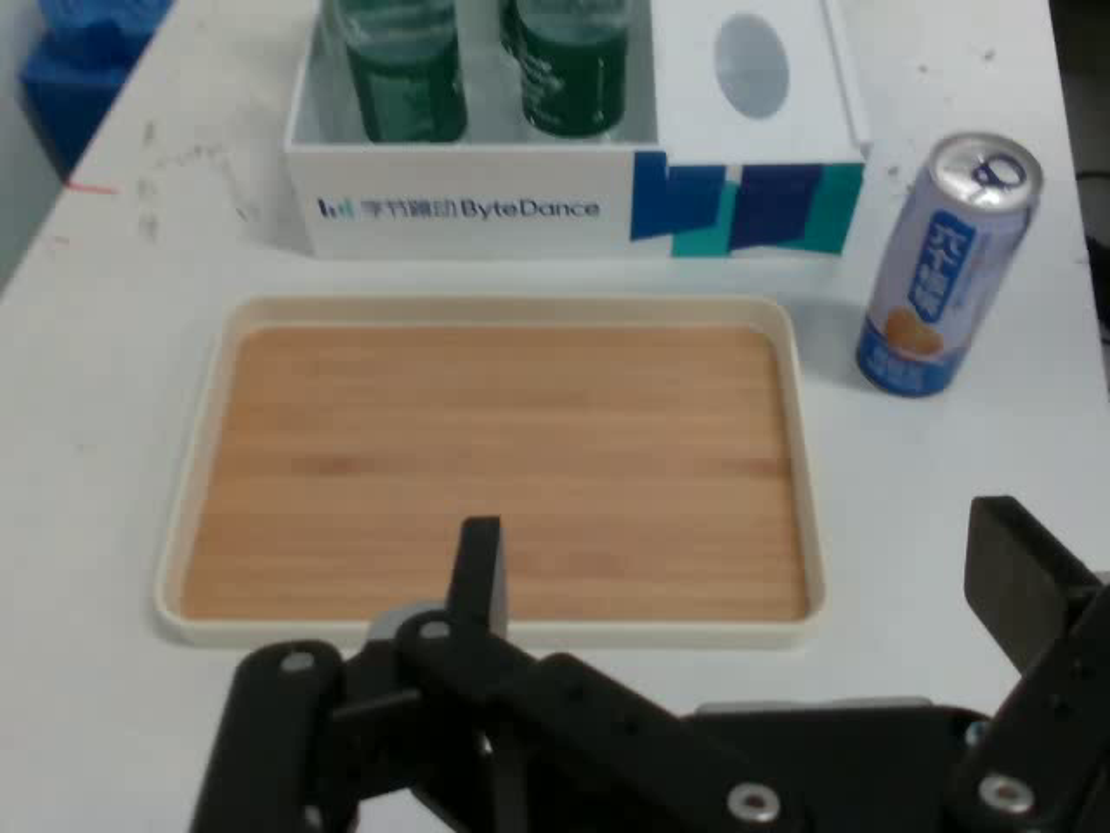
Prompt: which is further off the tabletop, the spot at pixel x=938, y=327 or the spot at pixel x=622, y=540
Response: It's the spot at pixel x=938, y=327.

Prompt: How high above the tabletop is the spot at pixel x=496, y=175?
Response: Its height is 6.4 cm.

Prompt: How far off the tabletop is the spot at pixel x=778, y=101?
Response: It's 7.0 cm up.

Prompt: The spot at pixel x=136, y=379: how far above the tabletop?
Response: It's 0.0 cm up.

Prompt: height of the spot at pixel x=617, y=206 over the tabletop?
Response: Its height is 4.2 cm.

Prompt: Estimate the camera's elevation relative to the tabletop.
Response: The camera is at 44.6 cm.

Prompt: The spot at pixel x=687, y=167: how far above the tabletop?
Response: It's 7.1 cm up.

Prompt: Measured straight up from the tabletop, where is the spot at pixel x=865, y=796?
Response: It's 33.8 cm up.

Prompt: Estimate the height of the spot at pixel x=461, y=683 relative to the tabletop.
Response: Its height is 32.6 cm.

